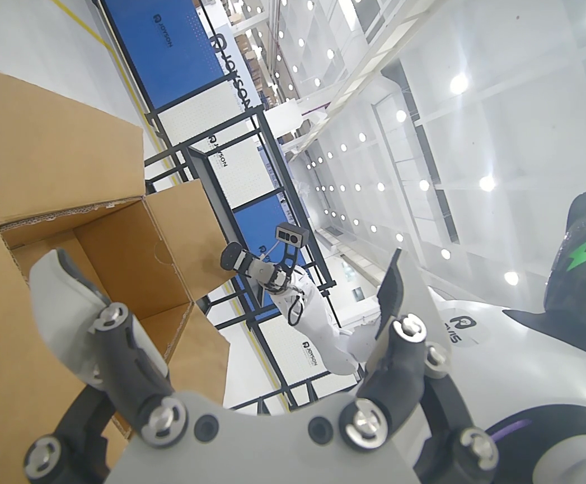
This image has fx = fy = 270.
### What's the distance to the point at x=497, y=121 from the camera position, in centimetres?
402.4 cm

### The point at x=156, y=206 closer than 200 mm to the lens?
no

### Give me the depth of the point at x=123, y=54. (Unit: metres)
2.706 m

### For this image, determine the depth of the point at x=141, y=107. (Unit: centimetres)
285.0 cm

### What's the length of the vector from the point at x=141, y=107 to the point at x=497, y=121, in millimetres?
4859 mm

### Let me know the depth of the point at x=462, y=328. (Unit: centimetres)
42.3 cm

